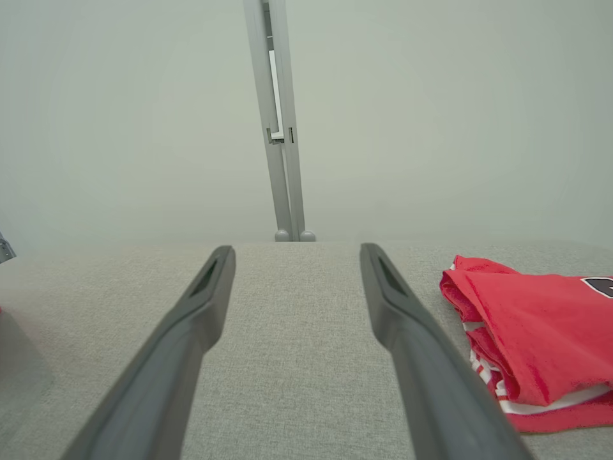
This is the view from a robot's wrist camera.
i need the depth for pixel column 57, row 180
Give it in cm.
Around 86 centimetres
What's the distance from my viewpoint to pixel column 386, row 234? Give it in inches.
Around 31 inches
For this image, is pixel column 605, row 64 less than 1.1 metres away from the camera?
Yes
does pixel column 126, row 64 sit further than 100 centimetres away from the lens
No
